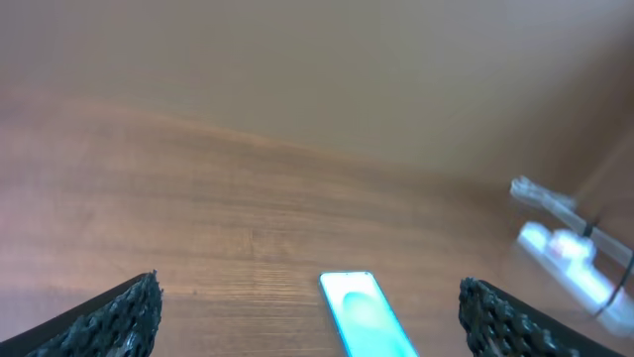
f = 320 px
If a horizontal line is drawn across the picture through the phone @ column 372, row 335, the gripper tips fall above it.
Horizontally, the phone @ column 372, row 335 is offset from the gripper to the right.
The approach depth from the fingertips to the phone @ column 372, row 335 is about 13 centimeters.
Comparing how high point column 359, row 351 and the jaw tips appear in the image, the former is lower.
